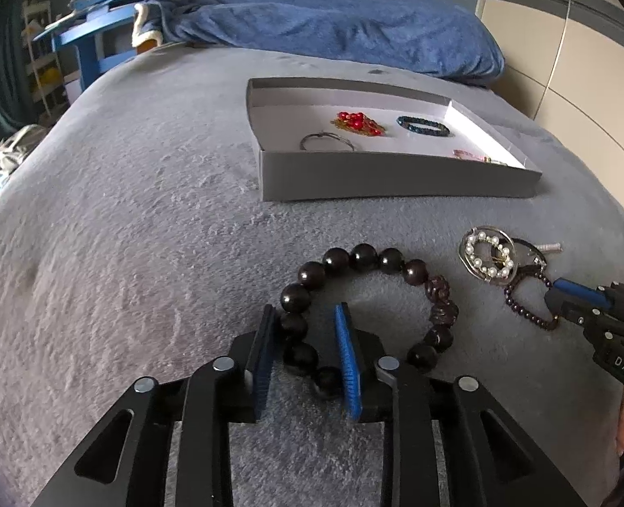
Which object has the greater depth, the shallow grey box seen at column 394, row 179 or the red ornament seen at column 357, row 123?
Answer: the red ornament
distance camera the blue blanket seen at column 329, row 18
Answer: 0.630 m
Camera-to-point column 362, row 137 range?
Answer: 0.241 m
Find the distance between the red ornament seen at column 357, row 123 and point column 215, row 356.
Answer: 0.243 m
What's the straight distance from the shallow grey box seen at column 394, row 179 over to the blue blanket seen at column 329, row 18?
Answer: 0.864 m
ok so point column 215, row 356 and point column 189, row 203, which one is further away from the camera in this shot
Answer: point column 189, row 203
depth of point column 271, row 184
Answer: 0.150 m
